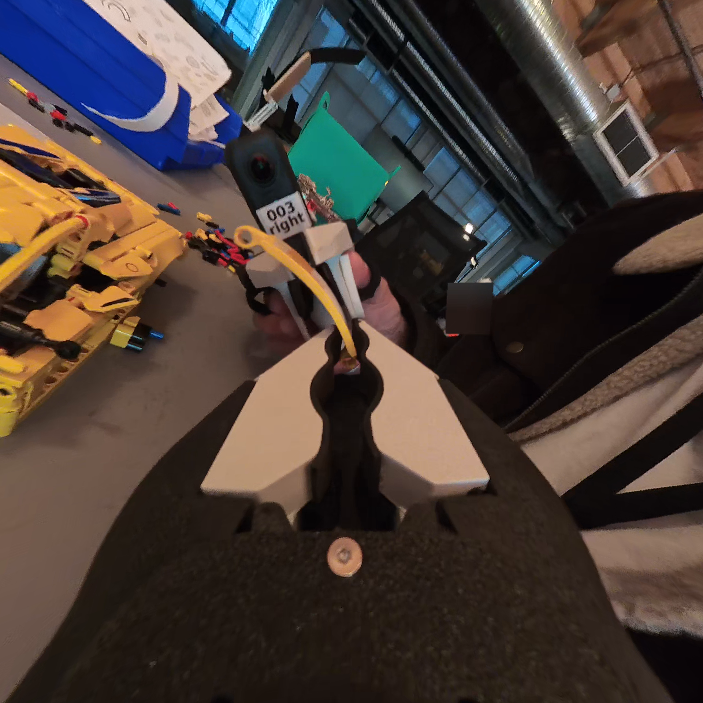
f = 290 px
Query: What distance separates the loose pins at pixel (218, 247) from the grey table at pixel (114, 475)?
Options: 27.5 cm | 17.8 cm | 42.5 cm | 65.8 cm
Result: 27.5 cm
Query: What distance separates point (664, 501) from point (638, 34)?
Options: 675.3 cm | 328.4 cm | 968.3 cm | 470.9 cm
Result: 470.9 cm
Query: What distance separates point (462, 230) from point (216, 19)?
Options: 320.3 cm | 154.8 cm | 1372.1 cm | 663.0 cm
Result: 663.0 cm
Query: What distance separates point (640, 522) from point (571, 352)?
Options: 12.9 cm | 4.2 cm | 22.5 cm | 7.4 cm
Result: 12.9 cm
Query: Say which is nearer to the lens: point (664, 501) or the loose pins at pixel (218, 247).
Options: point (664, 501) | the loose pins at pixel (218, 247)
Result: point (664, 501)
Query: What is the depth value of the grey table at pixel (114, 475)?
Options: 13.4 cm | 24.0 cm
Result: 13.4 cm
